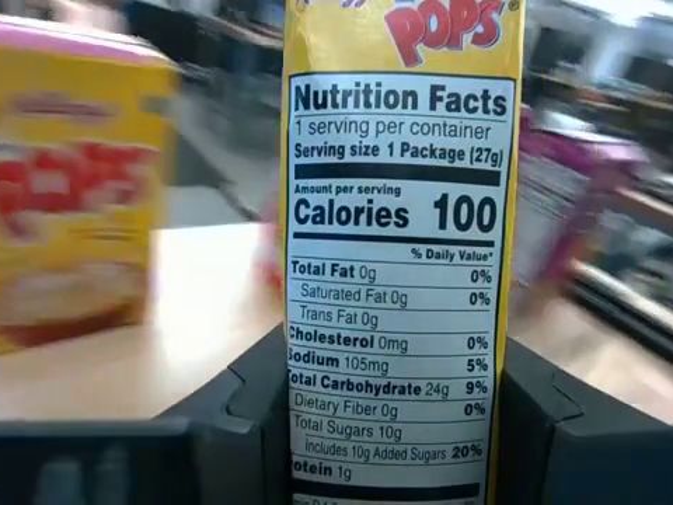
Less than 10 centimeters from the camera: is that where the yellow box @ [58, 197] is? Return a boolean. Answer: false
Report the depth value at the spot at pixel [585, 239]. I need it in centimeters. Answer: approx. 28.7 centimeters
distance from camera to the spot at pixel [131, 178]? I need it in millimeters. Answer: approx. 181 millimeters
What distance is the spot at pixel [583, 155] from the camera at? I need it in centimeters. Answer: approx. 23.7 centimeters
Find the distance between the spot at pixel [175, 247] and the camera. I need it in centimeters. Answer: approx. 29.1 centimeters
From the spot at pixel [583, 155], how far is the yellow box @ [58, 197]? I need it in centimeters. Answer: approx. 24.5 centimeters
